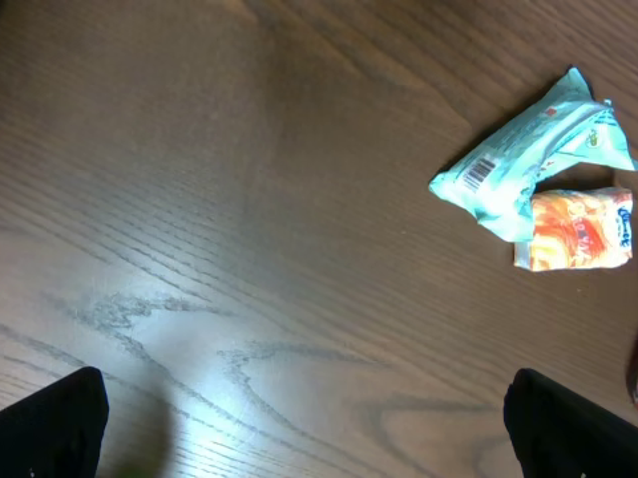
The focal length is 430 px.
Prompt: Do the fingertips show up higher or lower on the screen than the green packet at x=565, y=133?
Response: lower

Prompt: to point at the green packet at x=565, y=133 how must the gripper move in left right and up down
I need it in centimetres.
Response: 15.9 cm right / 1.6 cm up

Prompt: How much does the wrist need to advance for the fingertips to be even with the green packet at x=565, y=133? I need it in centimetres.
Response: 19.3 cm

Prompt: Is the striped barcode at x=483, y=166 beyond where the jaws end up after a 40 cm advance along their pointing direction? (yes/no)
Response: no

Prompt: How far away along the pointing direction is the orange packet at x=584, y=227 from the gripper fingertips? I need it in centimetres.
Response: 19.4 cm

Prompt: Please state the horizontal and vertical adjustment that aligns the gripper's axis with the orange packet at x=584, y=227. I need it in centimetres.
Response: 18.9 cm right / 4.8 cm down

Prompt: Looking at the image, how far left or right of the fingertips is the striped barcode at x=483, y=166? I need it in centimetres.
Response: 11.5 cm right

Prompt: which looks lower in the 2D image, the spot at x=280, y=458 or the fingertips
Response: the spot at x=280, y=458

